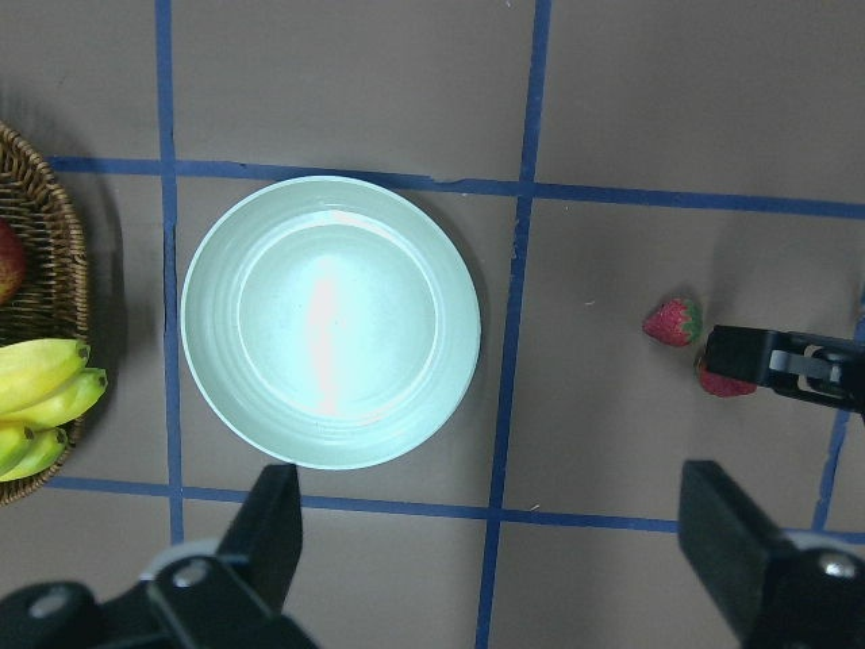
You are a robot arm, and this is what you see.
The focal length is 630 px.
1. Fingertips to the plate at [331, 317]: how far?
29.2 centimetres
